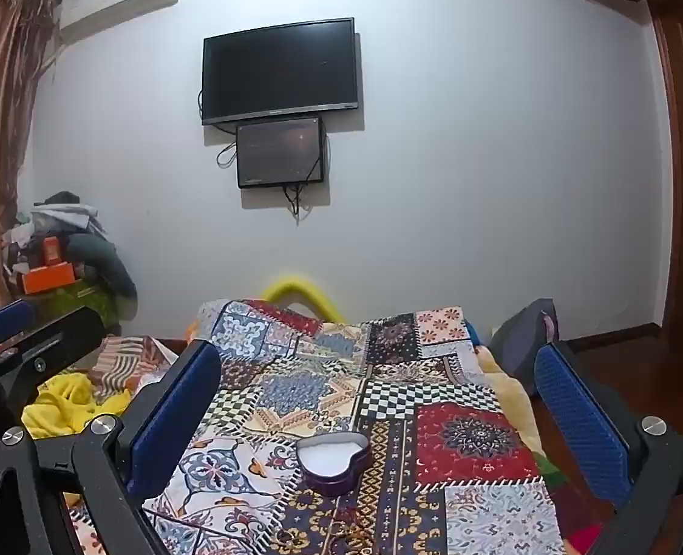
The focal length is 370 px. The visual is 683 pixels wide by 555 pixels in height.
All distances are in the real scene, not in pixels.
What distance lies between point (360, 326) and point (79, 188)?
5.749ft

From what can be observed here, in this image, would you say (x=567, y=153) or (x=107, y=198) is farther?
(x=107, y=198)

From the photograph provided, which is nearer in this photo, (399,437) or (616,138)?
(399,437)

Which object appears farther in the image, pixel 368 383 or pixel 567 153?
pixel 567 153

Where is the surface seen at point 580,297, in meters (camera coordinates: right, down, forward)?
(1.208, 0.131, 1.641)

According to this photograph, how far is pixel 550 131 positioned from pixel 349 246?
3.599 ft

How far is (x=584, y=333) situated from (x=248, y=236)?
1783 mm

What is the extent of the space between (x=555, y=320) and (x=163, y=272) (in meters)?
1.854

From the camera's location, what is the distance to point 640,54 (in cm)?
128.1

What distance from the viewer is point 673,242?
141.7 centimetres

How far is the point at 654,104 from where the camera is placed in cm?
134.6

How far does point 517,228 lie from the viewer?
5.185ft

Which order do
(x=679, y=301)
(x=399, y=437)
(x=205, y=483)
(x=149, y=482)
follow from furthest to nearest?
(x=679, y=301)
(x=399, y=437)
(x=205, y=483)
(x=149, y=482)

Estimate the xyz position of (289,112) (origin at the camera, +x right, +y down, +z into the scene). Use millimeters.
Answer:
(-229, -692, 1471)

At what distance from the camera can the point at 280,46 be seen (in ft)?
4.601

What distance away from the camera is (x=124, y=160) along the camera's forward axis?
164.1 cm

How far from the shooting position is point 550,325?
4.633 feet

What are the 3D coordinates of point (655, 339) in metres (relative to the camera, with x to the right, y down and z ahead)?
(1.775, 0.416, 1.579)

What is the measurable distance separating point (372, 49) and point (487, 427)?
5.112ft

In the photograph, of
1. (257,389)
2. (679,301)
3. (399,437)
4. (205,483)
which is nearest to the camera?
(205,483)

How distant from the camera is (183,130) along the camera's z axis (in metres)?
1.590

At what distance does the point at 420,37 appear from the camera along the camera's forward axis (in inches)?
55.50

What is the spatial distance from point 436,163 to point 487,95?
1.341ft
